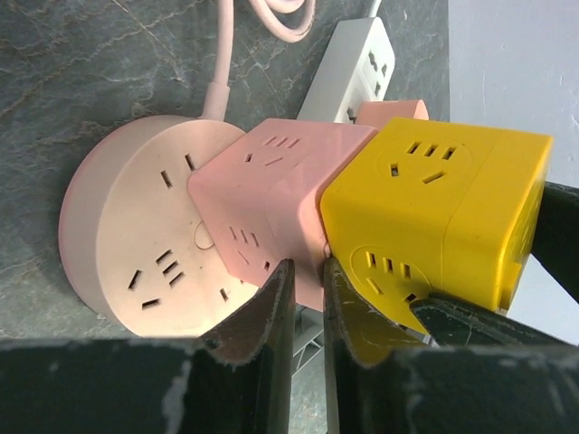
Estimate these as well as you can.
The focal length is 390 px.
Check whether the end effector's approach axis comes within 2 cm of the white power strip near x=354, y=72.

No

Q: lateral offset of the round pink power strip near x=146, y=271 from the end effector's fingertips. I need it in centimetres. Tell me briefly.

Maybe 6.4 cm to the left.

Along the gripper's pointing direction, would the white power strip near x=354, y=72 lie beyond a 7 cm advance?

Yes

